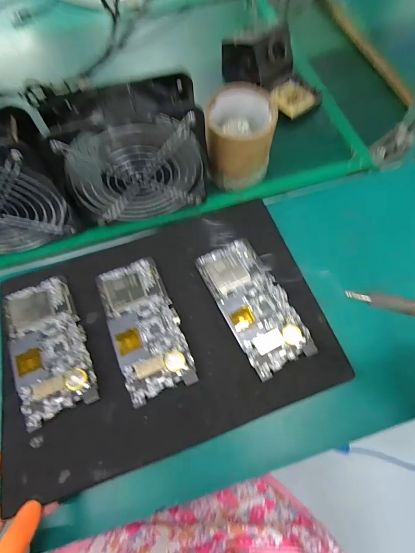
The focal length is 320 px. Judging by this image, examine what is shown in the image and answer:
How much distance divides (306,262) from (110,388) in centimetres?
29.4

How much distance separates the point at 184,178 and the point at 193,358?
0.650 feet

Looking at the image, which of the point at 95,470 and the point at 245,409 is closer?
the point at 95,470

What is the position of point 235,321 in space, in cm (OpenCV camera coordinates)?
(3.1, 5.0, 34.9)

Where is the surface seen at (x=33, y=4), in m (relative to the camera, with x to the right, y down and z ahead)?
(-0.336, -0.526, 0.609)

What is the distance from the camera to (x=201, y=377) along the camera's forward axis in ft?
1.080

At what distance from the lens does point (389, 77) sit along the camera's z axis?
516mm

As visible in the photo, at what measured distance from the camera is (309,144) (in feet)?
1.478

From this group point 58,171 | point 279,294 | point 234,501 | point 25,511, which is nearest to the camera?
point 25,511

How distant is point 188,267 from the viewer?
1.291 ft

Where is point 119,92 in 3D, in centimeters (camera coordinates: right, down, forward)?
(-7.8, -16.3, 28.1)

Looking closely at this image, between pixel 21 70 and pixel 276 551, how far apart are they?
2.723 ft

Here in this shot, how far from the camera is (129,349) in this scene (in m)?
0.334

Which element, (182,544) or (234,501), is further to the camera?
(234,501)

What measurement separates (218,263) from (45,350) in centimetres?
21.1

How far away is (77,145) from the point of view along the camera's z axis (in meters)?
0.293

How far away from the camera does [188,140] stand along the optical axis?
305 millimetres

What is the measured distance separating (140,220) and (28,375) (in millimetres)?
215

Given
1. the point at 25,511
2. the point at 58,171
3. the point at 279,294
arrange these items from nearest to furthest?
1. the point at 25,511
2. the point at 58,171
3. the point at 279,294

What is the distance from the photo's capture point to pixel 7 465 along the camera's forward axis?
0.282 metres

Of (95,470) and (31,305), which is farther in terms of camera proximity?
(31,305)

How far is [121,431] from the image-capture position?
0.301 meters

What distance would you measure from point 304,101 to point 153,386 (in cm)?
44.8
